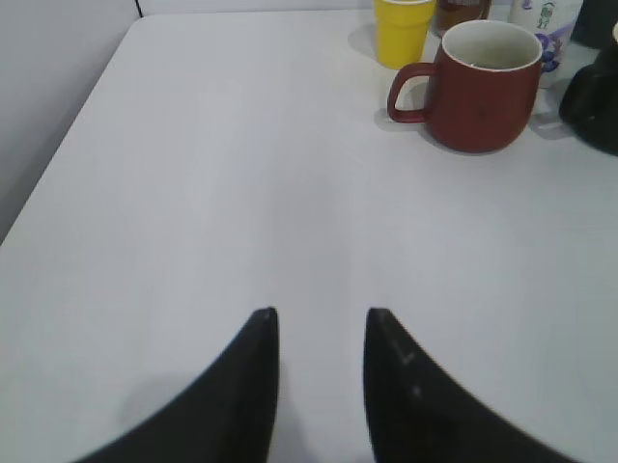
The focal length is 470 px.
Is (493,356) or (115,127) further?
(115,127)

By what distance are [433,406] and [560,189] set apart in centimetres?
35.7

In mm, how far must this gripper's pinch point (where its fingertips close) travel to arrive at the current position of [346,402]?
174

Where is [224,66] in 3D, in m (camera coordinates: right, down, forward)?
(-0.093, -0.165, 0.526)

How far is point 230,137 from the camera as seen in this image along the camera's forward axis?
44.4 cm

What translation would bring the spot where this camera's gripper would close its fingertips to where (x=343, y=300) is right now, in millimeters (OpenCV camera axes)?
(20, 22, 202)

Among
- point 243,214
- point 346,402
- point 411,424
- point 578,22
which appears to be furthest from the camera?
point 578,22

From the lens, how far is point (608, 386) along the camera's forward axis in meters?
0.276

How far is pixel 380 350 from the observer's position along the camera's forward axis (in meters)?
0.096

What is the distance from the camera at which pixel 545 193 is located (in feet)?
1.243

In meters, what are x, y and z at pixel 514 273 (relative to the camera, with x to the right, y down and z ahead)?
(0.142, 0.040, 0.330)

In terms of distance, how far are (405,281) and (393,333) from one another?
0.234 metres

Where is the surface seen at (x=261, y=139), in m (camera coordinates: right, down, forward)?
(-0.044, -0.071, 0.440)

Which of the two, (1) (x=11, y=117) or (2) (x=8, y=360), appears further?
(1) (x=11, y=117)

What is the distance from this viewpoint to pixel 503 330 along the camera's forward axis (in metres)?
0.302

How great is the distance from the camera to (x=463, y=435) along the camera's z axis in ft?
0.221

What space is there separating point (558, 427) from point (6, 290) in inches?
14.38

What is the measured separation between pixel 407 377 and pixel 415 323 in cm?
23.3

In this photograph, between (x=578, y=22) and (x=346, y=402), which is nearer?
(x=346, y=402)

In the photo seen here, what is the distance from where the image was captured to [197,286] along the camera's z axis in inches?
13.17

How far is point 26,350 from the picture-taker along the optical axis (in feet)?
1.013

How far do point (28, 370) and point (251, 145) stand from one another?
0.244 metres

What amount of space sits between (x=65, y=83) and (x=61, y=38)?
0.146ft

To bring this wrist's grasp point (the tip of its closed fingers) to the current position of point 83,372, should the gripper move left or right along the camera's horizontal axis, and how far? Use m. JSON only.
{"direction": "left", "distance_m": 0.143}

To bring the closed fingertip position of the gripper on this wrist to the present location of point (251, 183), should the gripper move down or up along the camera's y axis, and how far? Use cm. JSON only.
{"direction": "up", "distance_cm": 6.2}

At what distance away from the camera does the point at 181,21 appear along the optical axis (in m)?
0.598

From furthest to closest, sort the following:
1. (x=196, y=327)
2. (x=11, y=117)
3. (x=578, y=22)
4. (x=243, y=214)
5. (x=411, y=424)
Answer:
(x=578, y=22) → (x=11, y=117) → (x=243, y=214) → (x=196, y=327) → (x=411, y=424)
